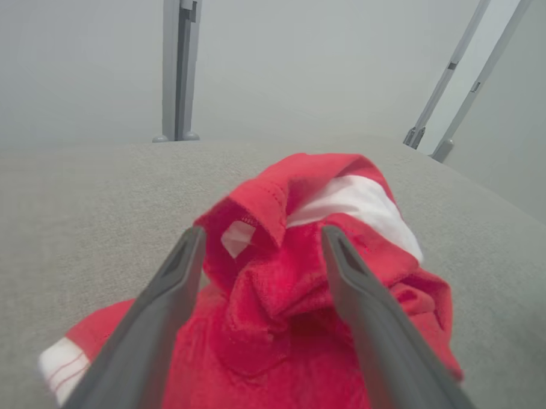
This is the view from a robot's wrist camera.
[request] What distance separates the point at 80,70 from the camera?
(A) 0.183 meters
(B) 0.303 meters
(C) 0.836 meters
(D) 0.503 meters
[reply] (D) 0.503 meters
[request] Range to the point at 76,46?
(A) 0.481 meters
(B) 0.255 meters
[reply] (A) 0.481 meters
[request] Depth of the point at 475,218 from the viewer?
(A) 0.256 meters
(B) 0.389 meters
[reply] (B) 0.389 meters
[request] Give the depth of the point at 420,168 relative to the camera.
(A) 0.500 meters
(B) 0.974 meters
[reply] (A) 0.500 meters
